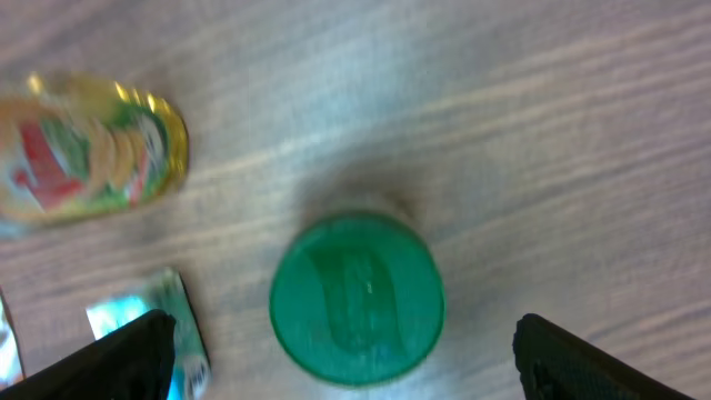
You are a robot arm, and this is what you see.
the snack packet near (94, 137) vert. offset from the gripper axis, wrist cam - 3.5 centimeters up
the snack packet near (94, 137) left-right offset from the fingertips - 9.9 centimeters left
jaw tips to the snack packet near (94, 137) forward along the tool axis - 6.2 centimeters
